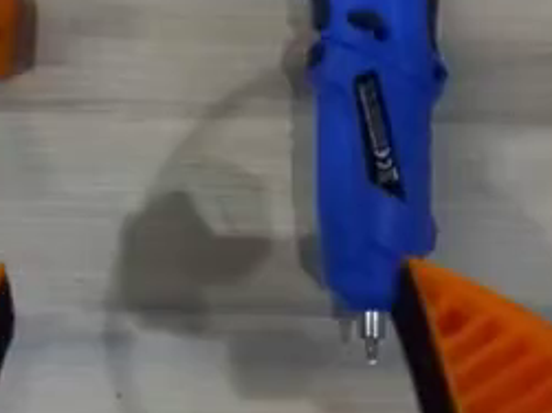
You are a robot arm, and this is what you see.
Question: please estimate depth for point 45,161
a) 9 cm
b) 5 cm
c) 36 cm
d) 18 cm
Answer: c) 36 cm

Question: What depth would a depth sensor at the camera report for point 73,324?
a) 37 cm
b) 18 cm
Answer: a) 37 cm

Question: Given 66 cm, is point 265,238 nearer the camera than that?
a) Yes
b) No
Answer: a) Yes

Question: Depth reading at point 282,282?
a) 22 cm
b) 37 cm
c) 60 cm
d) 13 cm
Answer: b) 37 cm

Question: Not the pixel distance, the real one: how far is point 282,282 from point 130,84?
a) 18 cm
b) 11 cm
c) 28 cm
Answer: b) 11 cm

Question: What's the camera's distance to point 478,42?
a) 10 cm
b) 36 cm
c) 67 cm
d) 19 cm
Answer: b) 36 cm

